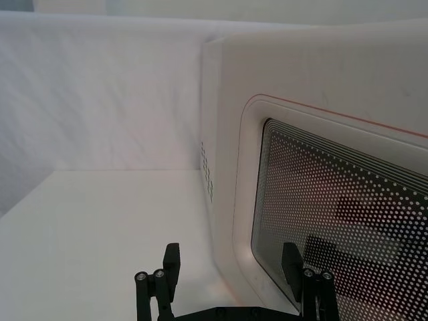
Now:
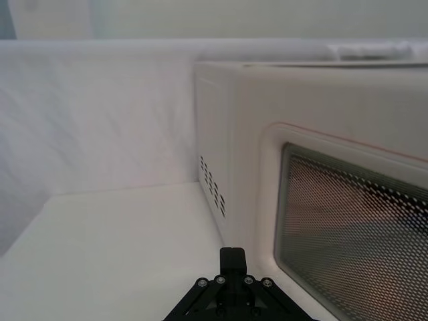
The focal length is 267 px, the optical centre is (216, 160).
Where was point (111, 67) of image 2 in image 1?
[117, 43]
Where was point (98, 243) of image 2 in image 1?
[86, 219]
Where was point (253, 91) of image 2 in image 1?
[238, 60]
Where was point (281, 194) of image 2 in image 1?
[260, 178]
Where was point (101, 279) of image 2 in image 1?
[80, 254]
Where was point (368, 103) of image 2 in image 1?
[348, 62]
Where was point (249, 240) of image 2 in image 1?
[229, 228]
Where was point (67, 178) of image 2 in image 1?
[69, 154]
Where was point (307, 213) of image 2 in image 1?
[284, 200]
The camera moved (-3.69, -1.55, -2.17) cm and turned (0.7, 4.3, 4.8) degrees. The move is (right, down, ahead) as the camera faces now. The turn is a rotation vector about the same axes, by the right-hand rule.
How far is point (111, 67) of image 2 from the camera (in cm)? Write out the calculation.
In image 1: (117, 43)
Lens distortion: small
With the camera's turn undone = (117, 43) rotated by (-0.7, -4.3, -4.8) degrees = (84, 53)
Parallax in x = 84 - 111 = -27 px
Pixels from centre = 84 - 216 = -132 px
Depth = (focal length * move right - pixels from centre * move ahead) / parallax = (267 * (-3.69) - (-132) * (-2.17)) / (-27) = (-985.23 - 286.44) / (-27) = -1271.67 / (-27) = 47.1 cm
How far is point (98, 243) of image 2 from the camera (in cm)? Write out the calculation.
In image 1: (86, 219)
Lens distortion: small
With the camera's turn undone = (86, 219) rotated by (-0.7, -4.3, -4.8) degrees = (66, 237)
Parallax in x = 66 - 98 = -32 px
Pixels from centre = 66 - 216 = -150 px
Depth = (focal length * move right - pixels from centre * move ahead) / parallax = (267 * (-3.69) - (-150) * (-2.17)) / (-32) = (-985.23 - 325.5) / (-32) = -1310.73 / (-32) = 41.0 cm
